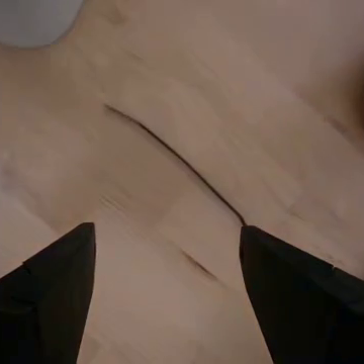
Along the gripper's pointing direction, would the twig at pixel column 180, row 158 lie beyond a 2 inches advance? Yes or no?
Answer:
Yes.
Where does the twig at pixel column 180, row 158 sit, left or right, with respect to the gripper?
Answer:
right
